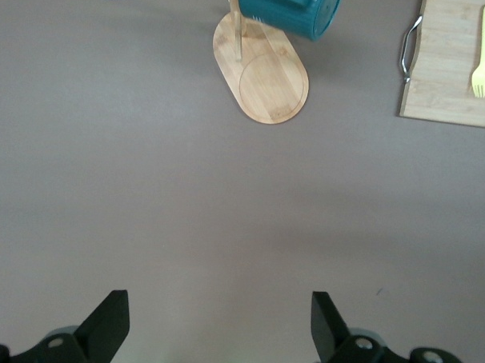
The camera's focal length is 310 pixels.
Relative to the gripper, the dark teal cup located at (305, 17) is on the right.
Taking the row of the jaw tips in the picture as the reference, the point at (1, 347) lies below it.
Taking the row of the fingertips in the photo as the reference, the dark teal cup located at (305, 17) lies above it.
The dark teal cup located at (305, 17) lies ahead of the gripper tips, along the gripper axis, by 18.9 centimeters.
